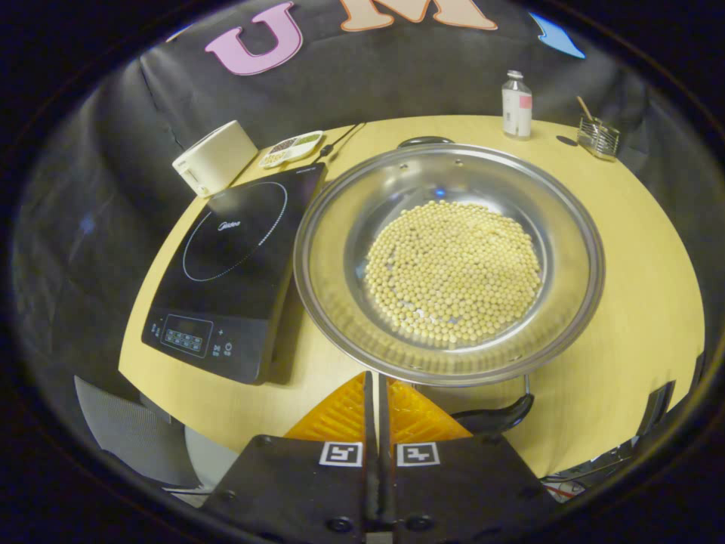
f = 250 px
Seen from the camera, of pixel x=219, y=128 and pixel x=247, y=360 the further one is pixel x=219, y=128.
Of pixel x=440, y=270 and pixel x=222, y=211, nearest the camera position is pixel x=440, y=270.
From pixel x=291, y=165 to pixel x=222, y=211 it is nine inches.
Along the camera's viewing axis, pixel x=291, y=165 is eighteen inches out.
Going straight from pixel x=247, y=360 to pixel x=440, y=270 covers eight inches.
